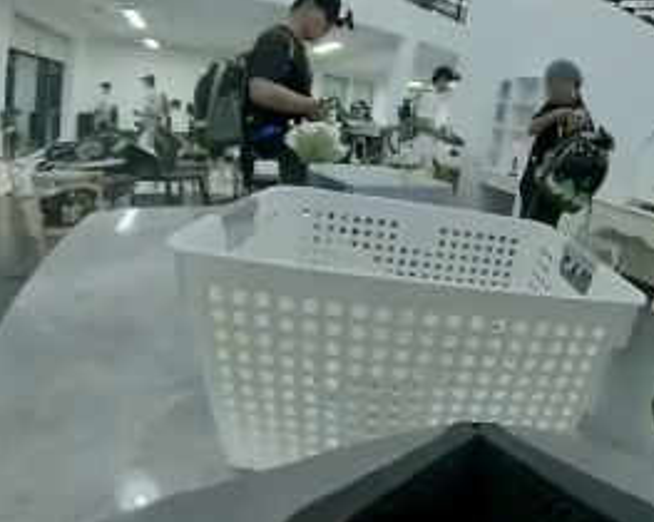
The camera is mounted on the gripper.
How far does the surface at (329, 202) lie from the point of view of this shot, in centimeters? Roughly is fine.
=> 47
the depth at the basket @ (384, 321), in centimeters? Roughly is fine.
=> 24
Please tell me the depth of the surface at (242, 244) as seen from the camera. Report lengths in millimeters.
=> 385
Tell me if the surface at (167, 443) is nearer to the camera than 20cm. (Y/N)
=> N
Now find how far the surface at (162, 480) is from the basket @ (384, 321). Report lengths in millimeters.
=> 258
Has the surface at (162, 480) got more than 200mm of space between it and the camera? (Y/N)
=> Y
